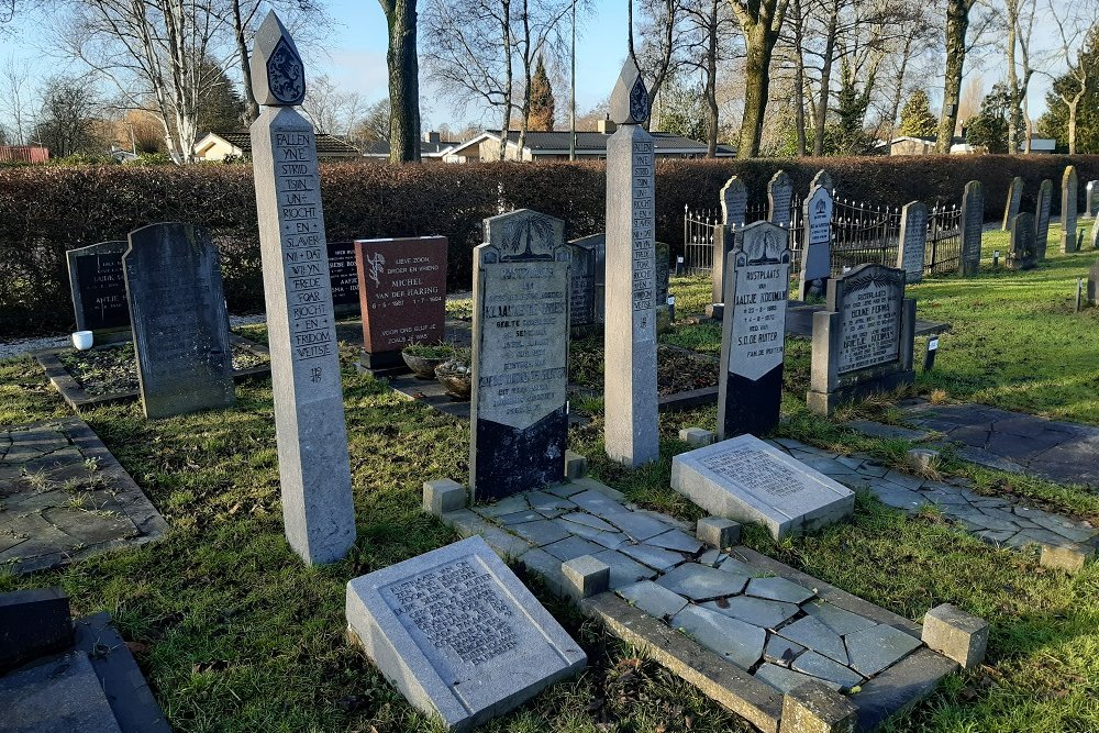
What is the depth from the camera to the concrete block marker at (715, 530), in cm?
462.9
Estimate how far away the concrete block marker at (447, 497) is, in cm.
505.9
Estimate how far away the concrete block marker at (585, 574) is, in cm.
396.5
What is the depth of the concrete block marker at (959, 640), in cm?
344.9
